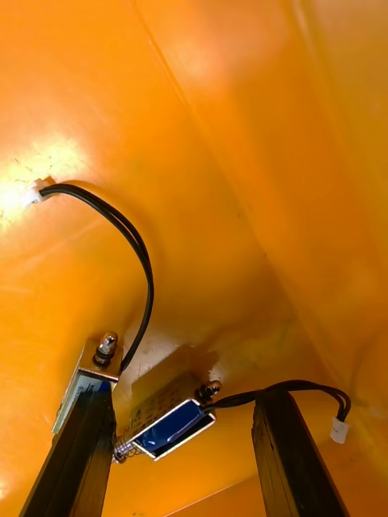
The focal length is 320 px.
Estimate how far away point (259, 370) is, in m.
0.122
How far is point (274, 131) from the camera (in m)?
0.094
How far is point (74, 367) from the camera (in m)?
0.115
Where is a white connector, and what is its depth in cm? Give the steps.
Location: (32, 195)
Opposite edges: (24, 202), (52, 181)
Apparent span = sqrt((52 - 24)**2 + (202 - 181)**2) = 35 px
Physical span ~ 1.1 cm
Depth = focal length * physical span / apparent span = 320 * 1.1 / 35 = 10.1 cm
